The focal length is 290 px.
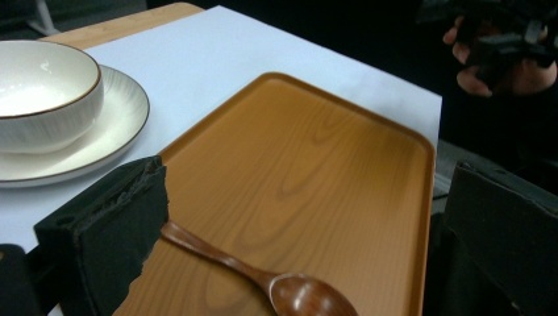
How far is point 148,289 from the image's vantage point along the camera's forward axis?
201mm

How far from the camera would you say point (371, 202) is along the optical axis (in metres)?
0.305

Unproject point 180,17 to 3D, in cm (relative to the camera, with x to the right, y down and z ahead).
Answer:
(-20.1, -28.7, 58.1)

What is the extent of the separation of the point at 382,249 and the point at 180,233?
18.0 centimetres

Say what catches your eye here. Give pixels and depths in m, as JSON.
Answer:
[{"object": "spoon", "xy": [263, 279], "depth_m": 0.212}]

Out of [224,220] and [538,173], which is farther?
[538,173]

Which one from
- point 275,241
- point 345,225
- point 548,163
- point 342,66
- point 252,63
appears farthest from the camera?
point 342,66

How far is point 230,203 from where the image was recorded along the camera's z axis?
26.7 centimetres

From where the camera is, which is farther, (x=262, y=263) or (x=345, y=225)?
(x=345, y=225)

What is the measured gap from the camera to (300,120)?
382mm

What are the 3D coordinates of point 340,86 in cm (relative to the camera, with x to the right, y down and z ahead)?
(10.2, -12.0, 47.6)

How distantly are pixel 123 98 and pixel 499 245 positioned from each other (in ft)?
1.142

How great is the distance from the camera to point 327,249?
25.3 cm

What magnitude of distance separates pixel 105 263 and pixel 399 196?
12.22 inches

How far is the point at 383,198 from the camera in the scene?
31.3 cm

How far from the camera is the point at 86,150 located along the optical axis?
268mm

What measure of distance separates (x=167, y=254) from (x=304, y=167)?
165 millimetres

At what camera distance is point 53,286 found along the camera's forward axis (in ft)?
0.184
